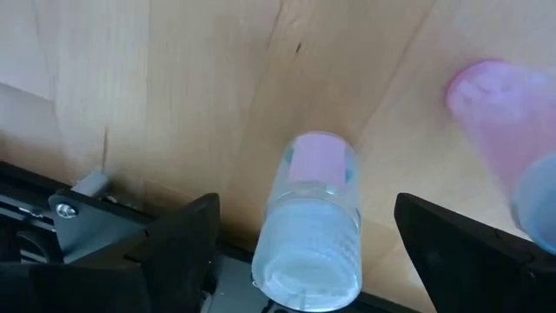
1. Robot, how far are your fingertips from the pink-capped bottle @ (x=309, y=221)? I need it in m. Digits only.
0.030
